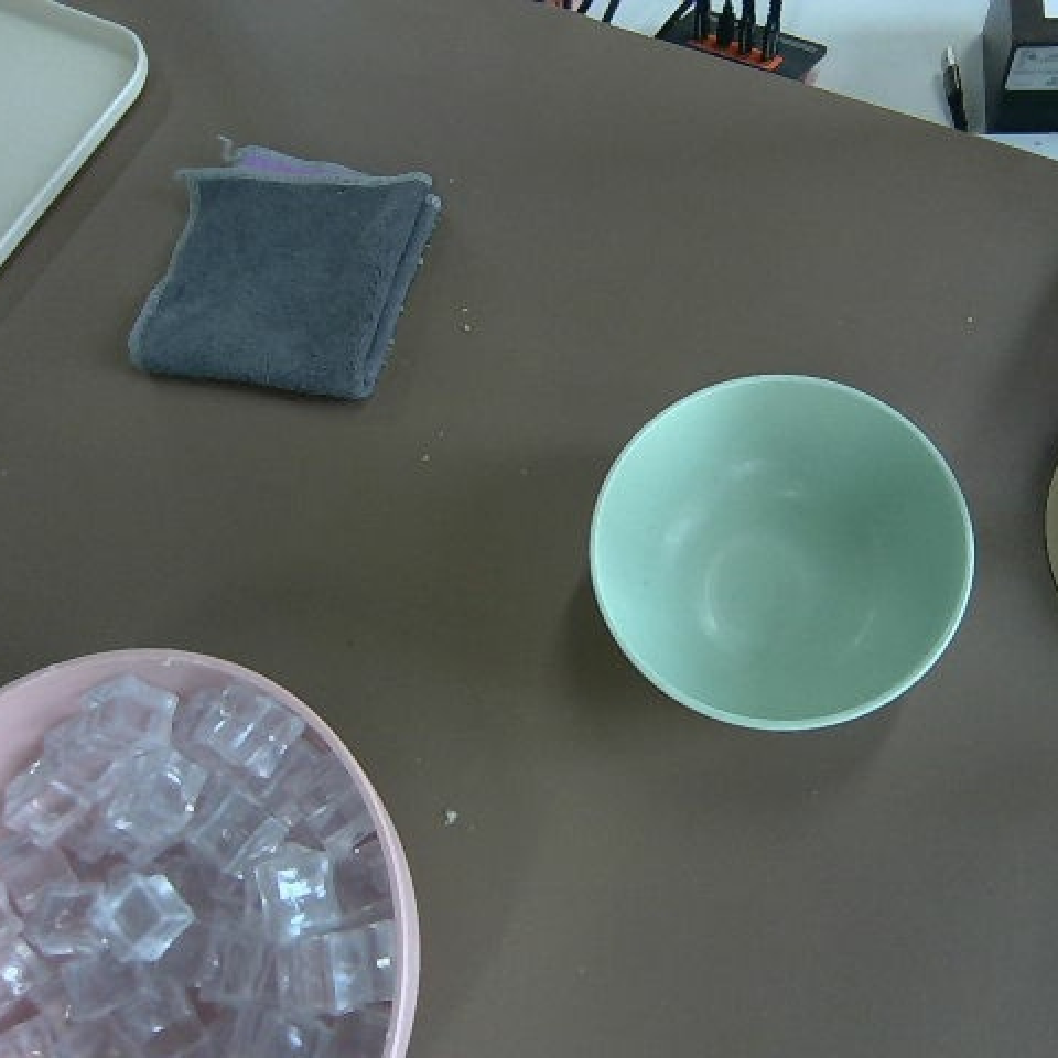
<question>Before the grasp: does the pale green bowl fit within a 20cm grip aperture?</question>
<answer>yep</answer>
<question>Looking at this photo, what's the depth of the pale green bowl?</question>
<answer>40.9cm</answer>
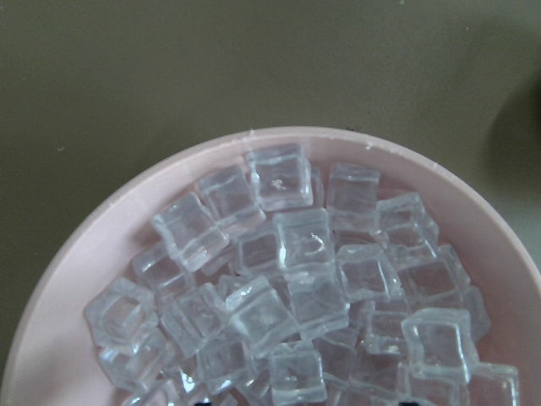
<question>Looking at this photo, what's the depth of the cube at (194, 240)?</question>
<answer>16.3cm</answer>
